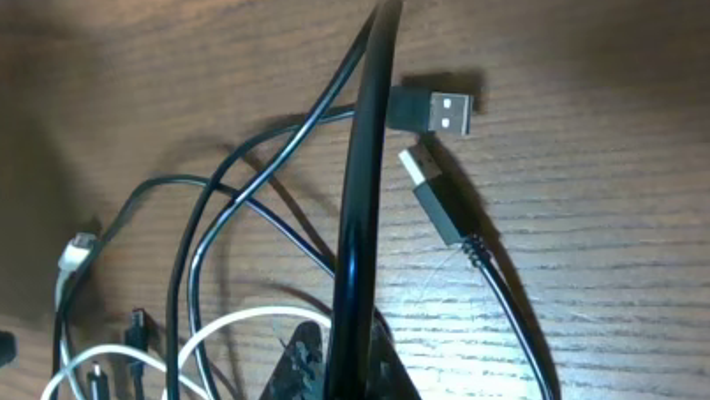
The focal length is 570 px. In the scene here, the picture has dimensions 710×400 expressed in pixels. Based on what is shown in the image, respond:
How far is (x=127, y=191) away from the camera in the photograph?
0.801ft

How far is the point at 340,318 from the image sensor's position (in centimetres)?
8.5

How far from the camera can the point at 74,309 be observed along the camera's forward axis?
0.869 feet

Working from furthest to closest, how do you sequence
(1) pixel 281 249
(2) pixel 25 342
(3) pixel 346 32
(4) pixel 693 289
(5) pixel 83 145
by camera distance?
(2) pixel 25 342 > (5) pixel 83 145 > (1) pixel 281 249 > (3) pixel 346 32 > (4) pixel 693 289

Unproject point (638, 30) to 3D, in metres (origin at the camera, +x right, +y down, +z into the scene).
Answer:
(0.080, -0.048, 0.163)

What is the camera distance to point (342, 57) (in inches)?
7.80

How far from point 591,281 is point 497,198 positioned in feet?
0.120

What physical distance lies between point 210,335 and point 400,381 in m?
0.176

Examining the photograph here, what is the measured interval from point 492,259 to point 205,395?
134 mm

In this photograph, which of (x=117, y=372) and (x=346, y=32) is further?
(x=117, y=372)

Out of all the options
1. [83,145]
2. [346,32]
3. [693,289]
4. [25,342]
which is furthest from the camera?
[25,342]

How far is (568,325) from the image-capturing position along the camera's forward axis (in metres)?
0.180

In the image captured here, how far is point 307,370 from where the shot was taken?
0.077m

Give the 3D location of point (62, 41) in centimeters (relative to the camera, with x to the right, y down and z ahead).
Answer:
(-13.3, -7.2, 24.9)

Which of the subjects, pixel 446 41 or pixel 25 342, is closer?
pixel 446 41

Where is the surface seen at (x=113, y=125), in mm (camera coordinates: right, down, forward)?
(-106, -32, 243)

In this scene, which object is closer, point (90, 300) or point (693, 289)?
point (693, 289)

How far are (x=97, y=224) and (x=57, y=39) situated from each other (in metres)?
0.087

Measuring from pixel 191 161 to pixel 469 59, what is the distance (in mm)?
117

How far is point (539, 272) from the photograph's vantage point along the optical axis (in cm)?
18.2

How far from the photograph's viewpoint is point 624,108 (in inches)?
6.57

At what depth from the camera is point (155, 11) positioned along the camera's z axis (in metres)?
0.227

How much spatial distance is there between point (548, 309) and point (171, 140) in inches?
6.13
